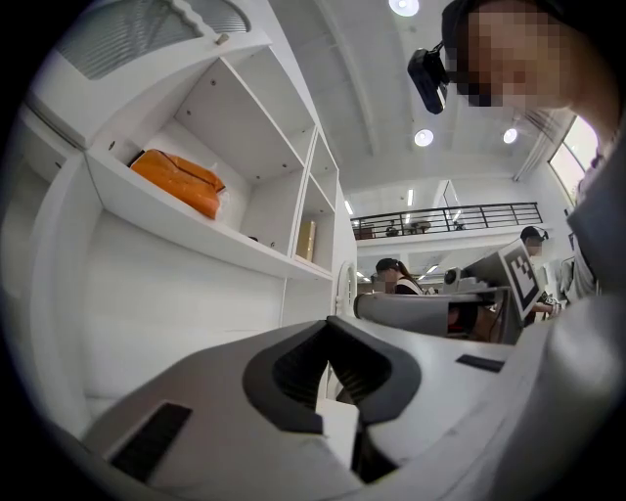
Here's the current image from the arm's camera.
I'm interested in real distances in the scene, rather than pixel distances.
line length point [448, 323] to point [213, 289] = 0.511 m.
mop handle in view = No.
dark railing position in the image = [451, 218]
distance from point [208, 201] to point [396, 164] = 4.862 m.
